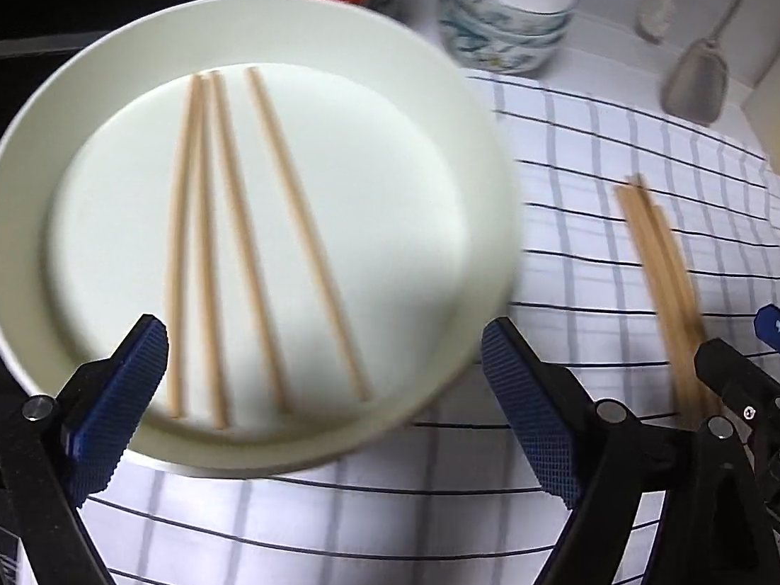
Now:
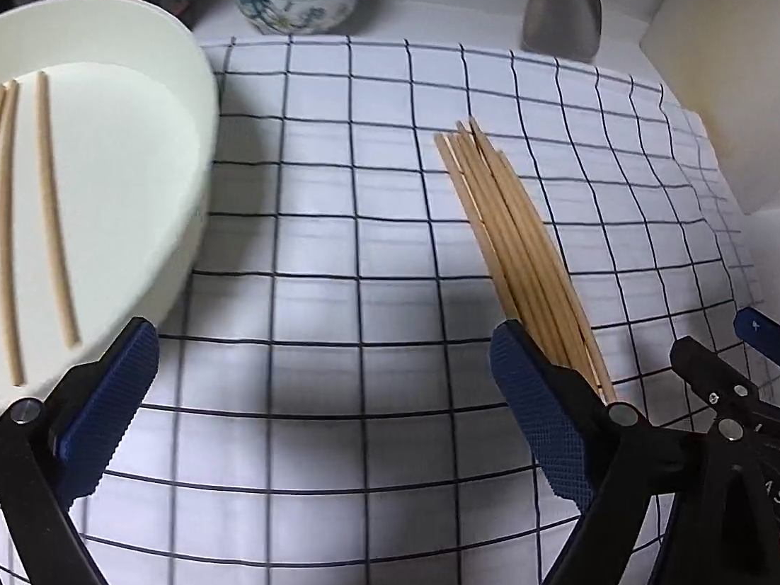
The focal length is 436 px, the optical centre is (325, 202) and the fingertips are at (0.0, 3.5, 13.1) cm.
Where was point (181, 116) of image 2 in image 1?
[424, 142]
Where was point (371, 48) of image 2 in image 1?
[562, 97]
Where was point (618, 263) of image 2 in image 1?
[730, 308]
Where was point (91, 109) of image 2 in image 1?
[322, 117]
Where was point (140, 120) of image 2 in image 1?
[382, 139]
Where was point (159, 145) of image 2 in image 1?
[409, 167]
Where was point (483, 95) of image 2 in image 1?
[645, 153]
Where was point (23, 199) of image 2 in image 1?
[261, 201]
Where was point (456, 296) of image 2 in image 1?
[634, 327]
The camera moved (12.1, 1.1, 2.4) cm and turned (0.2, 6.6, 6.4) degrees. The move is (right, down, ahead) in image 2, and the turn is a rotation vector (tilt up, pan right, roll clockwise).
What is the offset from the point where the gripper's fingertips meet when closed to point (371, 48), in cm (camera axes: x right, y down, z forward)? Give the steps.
In image 1: (562, 97)
Lens distortion: too large to triangulate
Depth ≈ 32.6 cm
Right of the camera ≈ 3.6 cm
Down from the camera ≈ -12.1 cm
From the fingertips = (right, down, depth) − fingertips = (3.6, -12.1, 32.6) − (0.0, 3.5, 13.1) = (3.6, -15.6, 19.5) cm
Between the fingers? no
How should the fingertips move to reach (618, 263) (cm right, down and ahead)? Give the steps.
In image 1: (730, 308)
Lens distortion: too large to triangulate
Depth ≈ 26.0 cm
Right of the camera ≈ 21.1 cm
Down from the camera ≈ 4.4 cm
From the fingertips = (right, down, depth) − fingertips = (21.1, 4.4, 26.0) − (0.0, 3.5, 13.1) = (21.1, 0.9, 12.9) cm
Between the fingers? no
